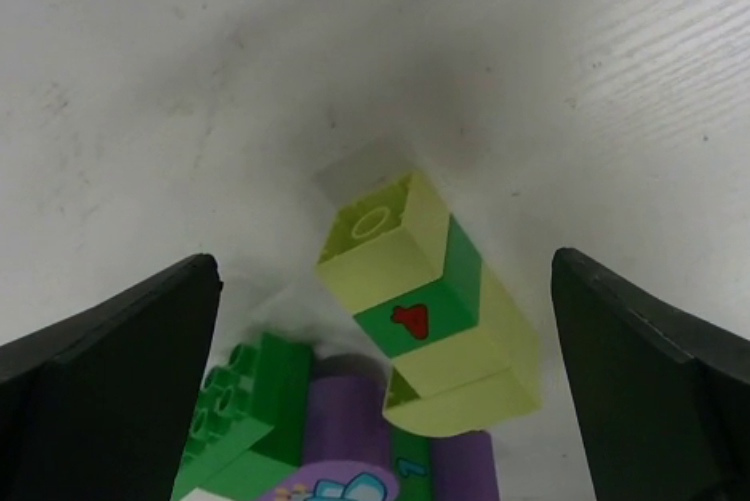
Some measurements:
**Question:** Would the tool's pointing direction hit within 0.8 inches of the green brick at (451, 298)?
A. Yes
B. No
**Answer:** B

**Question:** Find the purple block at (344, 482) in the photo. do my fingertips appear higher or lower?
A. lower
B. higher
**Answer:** B

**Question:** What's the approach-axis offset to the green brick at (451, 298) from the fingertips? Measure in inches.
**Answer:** 0.3 inches

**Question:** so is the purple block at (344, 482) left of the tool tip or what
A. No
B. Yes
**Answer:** B

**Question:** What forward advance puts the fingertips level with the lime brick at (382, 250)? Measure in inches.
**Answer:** 0.6 inches

